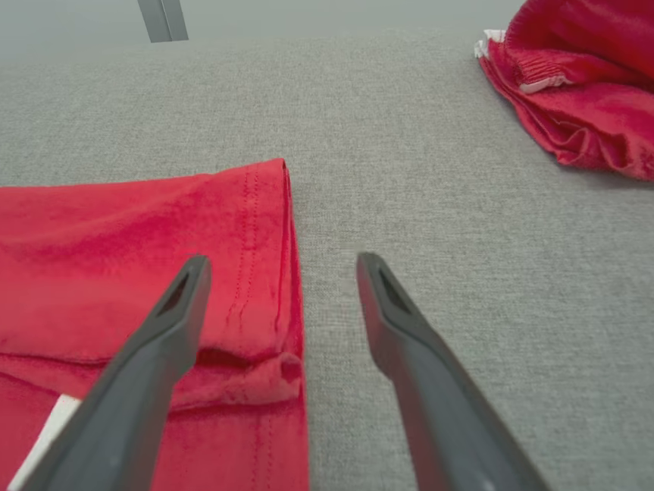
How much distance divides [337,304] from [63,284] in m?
0.12

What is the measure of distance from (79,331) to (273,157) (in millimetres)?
135

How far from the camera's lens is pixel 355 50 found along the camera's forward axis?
31.9 centimetres

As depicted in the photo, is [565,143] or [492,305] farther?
[565,143]

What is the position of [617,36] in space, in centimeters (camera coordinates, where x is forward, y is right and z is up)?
(22.1, 15.9, 11.5)

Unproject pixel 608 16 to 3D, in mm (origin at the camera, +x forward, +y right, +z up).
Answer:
(217, 152, 125)

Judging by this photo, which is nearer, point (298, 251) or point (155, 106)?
point (298, 251)

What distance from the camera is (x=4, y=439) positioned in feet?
0.40

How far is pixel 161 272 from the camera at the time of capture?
0.523ft

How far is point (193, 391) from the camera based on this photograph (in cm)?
12.6

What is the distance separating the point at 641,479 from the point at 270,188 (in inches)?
6.66

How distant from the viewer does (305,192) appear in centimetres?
20.0

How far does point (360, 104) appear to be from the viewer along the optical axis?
0.26 m

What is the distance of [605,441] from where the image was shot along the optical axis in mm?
140

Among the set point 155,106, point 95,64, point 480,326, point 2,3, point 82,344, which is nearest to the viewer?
point 82,344

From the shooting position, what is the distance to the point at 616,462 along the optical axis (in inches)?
5.37

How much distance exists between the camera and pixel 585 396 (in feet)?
0.48

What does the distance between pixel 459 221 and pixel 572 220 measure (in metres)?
0.05

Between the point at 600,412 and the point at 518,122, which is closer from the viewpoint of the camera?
the point at 600,412

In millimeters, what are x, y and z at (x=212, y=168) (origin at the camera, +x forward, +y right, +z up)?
(209, -66, 45)

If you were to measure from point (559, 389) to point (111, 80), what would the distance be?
0.35 metres

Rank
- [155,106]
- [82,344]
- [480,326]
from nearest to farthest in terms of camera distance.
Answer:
[82,344] < [480,326] < [155,106]

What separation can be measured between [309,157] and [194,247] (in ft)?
0.29
